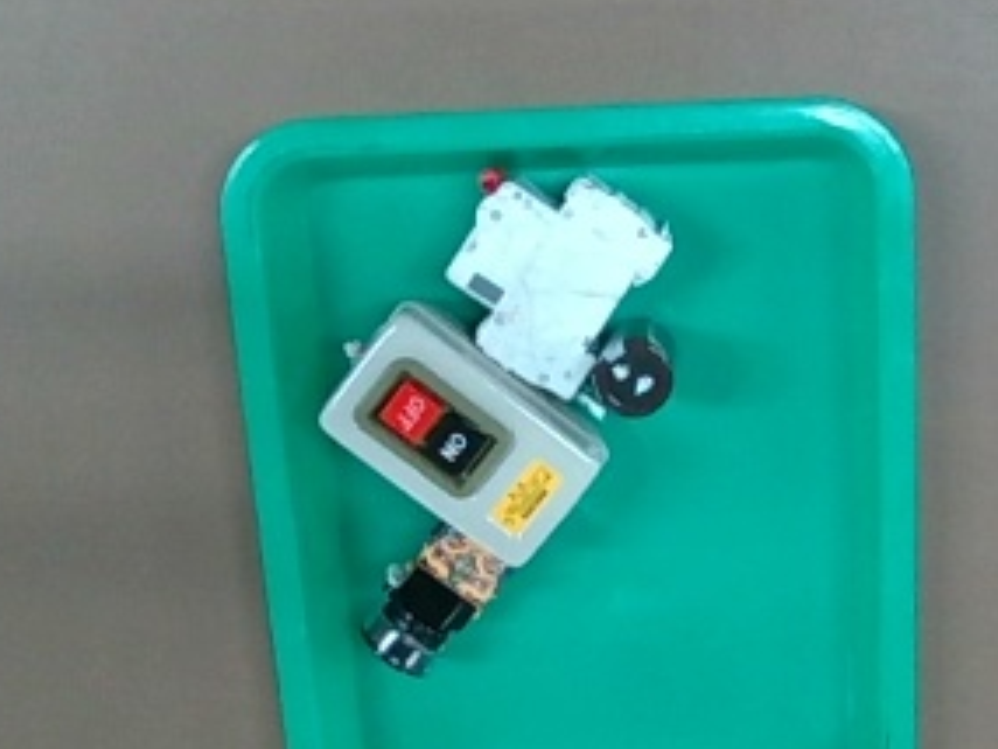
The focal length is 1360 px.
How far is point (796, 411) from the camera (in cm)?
56.7
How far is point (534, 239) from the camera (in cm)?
51.1
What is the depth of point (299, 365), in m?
0.538
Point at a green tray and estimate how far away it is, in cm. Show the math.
Pixel: (681, 701)
Edge pixels: (260, 514), (911, 489)
Size in the image = sqrt((911 - 260)^2 + (514 - 489)^2) = 651 px
True size: about 26.1 cm
Distance from the camera = focal length * true size / size in the image = 1360 * 26.1 / 651 = 54.5 cm
